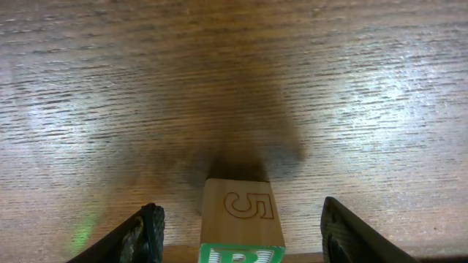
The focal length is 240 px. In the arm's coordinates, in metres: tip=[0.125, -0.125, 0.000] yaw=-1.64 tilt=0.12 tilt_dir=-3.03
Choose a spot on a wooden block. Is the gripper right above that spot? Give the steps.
Wooden block: at (241, 225)
Where the gripper would land: (232, 215)
Gap right in the image ≈ 0.004 m
Gap up in the image ≈ 0.006 m (measured parallel to the ground, though from here the point appears below the landing spot)
Image right, in the arm's axes = (cos(yaw), sin(yaw)) = (cos(-1.64), sin(-1.64)) = (-0.069, -0.998)
Image up, in the arm's axes = (-sin(yaw), cos(yaw)) = (0.998, -0.069)
Move = gap right × image right + gap up × image up = 0.004 × (-0.069, -0.998) + 0.006 × (0.998, -0.069) = (0.006, -0.004) m
New position = tip + move = (0.125, -0.125) + (0.006, -0.004) = (0.131, -0.129) m
Length of the move = √(0.006² + (-0.004)²) = 0.007 m
Lined up (within 0.02 m)? 0.007 < 0.02, so yes
